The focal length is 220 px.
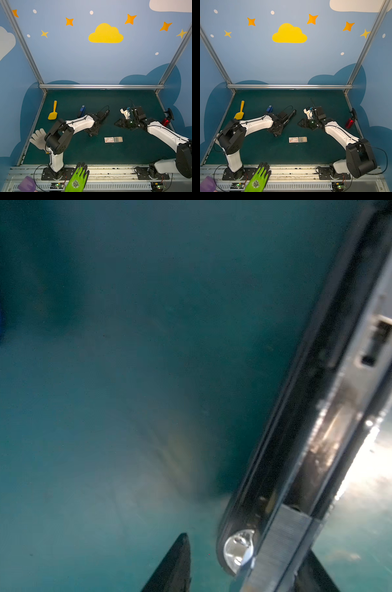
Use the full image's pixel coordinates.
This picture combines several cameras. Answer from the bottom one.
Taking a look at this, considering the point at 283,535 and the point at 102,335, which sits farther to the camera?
the point at 102,335

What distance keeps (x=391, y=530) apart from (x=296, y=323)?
0.097 metres

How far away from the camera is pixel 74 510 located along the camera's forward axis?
0.481 feet

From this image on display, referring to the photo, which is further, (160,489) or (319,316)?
(160,489)

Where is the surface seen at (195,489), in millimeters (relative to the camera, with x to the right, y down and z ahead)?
(1, 45, 113)

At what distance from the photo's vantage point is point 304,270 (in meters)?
0.076

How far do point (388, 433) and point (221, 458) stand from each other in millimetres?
73

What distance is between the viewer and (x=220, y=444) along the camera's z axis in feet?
0.337

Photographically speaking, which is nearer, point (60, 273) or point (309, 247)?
point (309, 247)

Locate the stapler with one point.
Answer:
(369,369)

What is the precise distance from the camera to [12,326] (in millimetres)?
128

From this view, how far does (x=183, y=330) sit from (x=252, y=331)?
2.9 cm

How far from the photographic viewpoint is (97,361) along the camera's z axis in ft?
0.380

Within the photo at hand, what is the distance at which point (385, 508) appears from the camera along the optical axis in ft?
0.264

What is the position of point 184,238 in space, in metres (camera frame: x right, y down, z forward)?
(-0.003, -0.056, 0.090)

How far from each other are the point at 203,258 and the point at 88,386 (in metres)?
0.079

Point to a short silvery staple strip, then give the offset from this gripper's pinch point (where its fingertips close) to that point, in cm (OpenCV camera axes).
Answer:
(284, 536), offset (1.0, -1.5, -2.7)

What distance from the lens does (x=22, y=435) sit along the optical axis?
14.5cm

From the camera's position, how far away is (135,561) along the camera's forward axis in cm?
14.0
